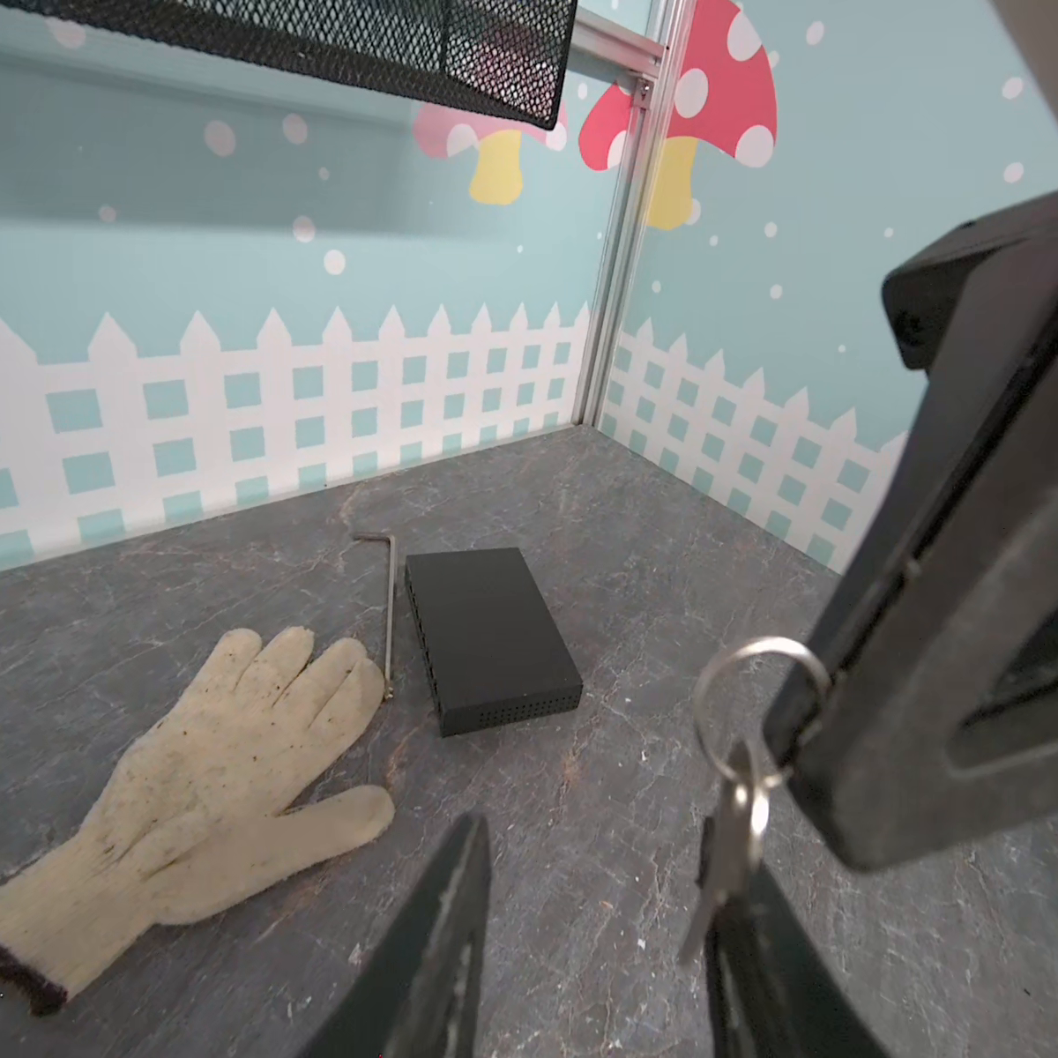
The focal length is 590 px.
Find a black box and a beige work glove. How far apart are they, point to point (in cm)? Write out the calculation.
Black box: at (501, 666), depth ≈ 42.0 cm
Beige work glove: at (189, 835), depth ≈ 30.2 cm
Difference in the image plane ≈ 15.1 cm
Depth difference = 42.0 - 30.2 = 11.8 cm
Distance = sqrt(difference in the image plane^2 + depth difference^2) = sqrt(15.1^2 + 11.8^2) = 19.2 cm
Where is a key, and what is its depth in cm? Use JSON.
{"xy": [730, 824], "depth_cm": 7.0}
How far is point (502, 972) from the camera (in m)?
0.292
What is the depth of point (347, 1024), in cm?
6.0
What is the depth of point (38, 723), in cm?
34.2
